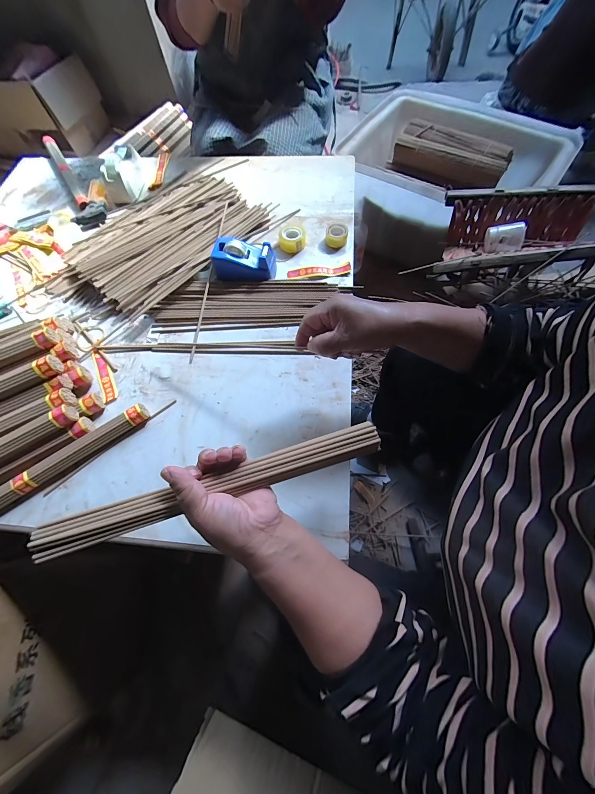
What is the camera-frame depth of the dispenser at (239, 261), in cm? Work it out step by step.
Opposite edges: (210, 259), (276, 260)
True span across the line of sight: about 11.0 cm
Span in the image = sqrt((276 - 210)^2 + (260 - 259)^2) = 66 px
Focal length: about 290 px
Distance = focal length * true span / span in the image = 290 * 11.0 / 66 = 48.3 cm
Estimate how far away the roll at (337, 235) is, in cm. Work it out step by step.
Opposite edges: (336, 223), (336, 250)
True span across the line of sight: about 4.9 cm
Span in the image = 250 - 223 = 27 px
Distance = focal length * true span / span in the image = 290 * 4.9 / 27 = 52.6 cm
